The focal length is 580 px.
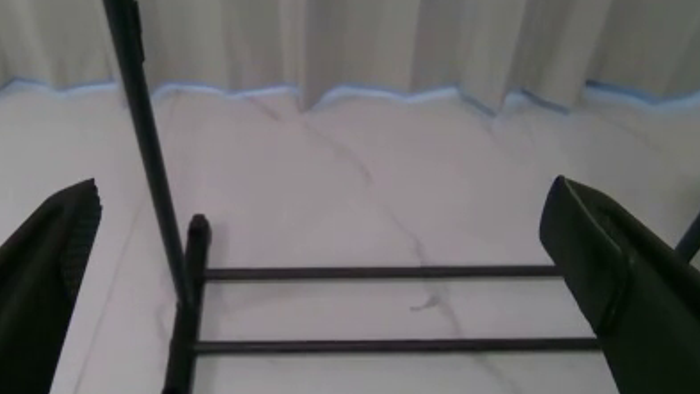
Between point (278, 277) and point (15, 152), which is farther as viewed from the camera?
point (15, 152)

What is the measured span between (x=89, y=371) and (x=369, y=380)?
41.6 cm

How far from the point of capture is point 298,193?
113.6cm

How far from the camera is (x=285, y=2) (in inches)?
48.39

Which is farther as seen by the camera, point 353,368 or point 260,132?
point 260,132

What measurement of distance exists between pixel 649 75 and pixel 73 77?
1326mm

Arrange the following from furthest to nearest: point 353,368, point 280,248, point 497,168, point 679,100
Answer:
point 679,100 → point 497,168 → point 280,248 → point 353,368

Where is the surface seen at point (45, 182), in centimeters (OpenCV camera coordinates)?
(-61.0, -3.0, 109.2)

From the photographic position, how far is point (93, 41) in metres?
1.26

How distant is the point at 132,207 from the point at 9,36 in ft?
1.91

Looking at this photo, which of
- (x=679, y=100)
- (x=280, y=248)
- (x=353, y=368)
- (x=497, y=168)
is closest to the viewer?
(x=353, y=368)

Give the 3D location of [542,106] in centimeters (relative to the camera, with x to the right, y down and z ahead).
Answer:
(43.3, -20.7, 139.4)

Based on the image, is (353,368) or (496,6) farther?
(496,6)

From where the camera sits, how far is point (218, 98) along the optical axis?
135.6cm

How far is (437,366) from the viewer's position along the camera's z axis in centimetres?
87.4

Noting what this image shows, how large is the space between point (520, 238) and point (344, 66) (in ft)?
1.83

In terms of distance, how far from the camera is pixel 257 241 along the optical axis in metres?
1.03

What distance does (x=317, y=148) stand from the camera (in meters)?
1.24

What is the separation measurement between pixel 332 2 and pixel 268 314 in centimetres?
68.6

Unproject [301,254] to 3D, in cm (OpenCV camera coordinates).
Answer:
(-8.7, 10.1, 101.9)

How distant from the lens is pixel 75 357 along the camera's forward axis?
0.83 meters

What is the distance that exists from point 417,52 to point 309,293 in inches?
25.33

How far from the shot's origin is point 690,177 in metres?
1.25
